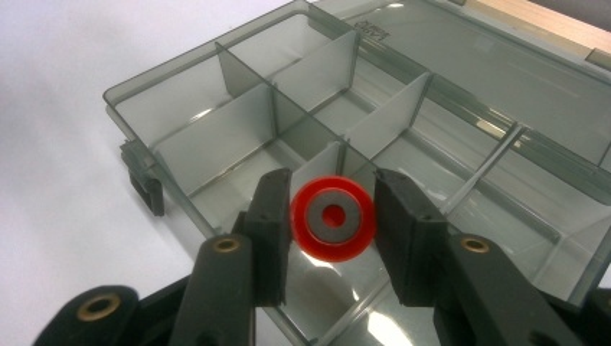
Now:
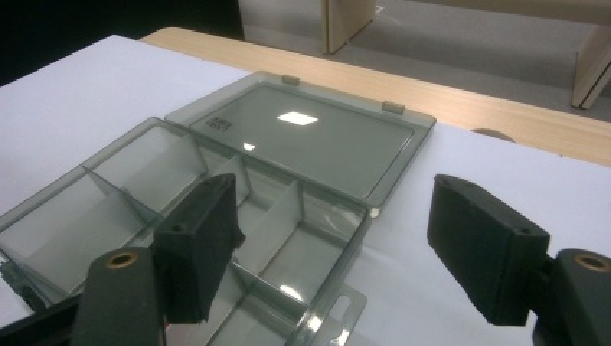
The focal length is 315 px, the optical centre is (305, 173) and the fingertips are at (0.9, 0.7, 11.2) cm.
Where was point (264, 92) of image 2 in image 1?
[418, 5]
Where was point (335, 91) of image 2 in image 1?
[513, 20]
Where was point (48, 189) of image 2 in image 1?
[175, 61]
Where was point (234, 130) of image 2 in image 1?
[394, 42]
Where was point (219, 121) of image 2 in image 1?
[372, 27]
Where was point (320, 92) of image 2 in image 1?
[491, 21]
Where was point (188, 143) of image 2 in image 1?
[349, 42]
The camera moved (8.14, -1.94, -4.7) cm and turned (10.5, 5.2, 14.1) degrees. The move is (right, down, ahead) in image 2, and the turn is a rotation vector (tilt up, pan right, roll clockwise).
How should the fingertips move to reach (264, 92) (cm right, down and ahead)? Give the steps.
Match in image 1: (418, 5)
Lens distortion: small
Without the rotation = (418, 5) rotated by (-10.5, -5.2, -14.1) degrees = (347, 59)
Shift in x = 347 - 264 = 83 px
Pixels from centre = 347 - 305 = 42 px
Depth = (focal length × move right - pixels from centre × move ahead) / shift = (315 × 8.14 - 42 × (-4.7)) / 83 = (2564.1 - (-197.4)) / 83 = 2761.5 / 83 = 33.3 cm
Right of the camera = (x - centre x) × depth / focal length = (264 - 305) × 33.3 / 315 = -4.3 cm
Down from the camera = (y - centre y) × depth / focal length = (92 - 173) × 33.3 / 315 = -8.6 cm
From the fingertips = (right, down, depth) - fingertips = (-4.3, -8.6, 33.3) - (0.9, 0.7, 11.2) = (-5.2, -9.3, 22.1) cm
Is that point where the fingertips would close? no
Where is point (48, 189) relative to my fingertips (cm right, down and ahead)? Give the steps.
Match in image 1: (175, 61)
Lens distortion: small
Without the rotation = (175, 61) rotated by (-10.5, -5.2, -14.1) degrees = (129, 157)
Shift in x = 129 - 48 = 81 px
Pixels from centre = 129 - 305 = -176 px
Depth = (focal length × move right - pixels from centre × move ahead) / shift = (315 × 8.14 - (-176) × (-4.7)) / 81 = (2564.1 - 827.2) / 81 = 1736.9 / 81 = 21.4 cm
Right of the camera ≈ -17.7 cm
Down from the camera ≈ 1.1 cm
From the fingertips = (right, down, depth) - fingertips = (-17.7, 1.1, 21.4) - (0.9, 0.7, 11.2) = (-18.6, 0.4, 10.2) cm
Is that point where the fingertips would close? no
